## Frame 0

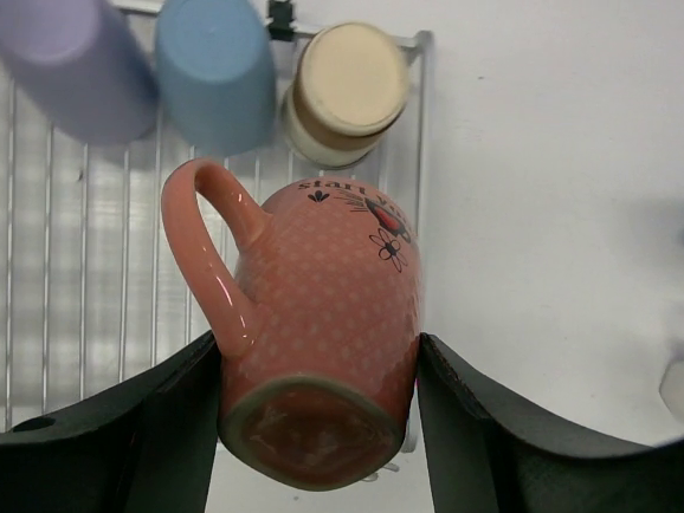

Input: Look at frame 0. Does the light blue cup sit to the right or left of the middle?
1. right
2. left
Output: 2. left
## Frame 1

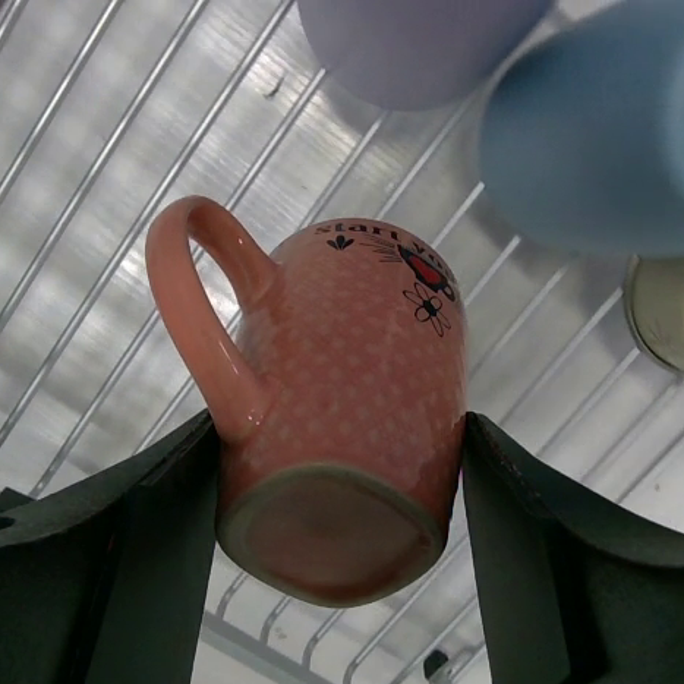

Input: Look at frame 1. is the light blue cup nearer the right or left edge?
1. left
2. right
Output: 2. right
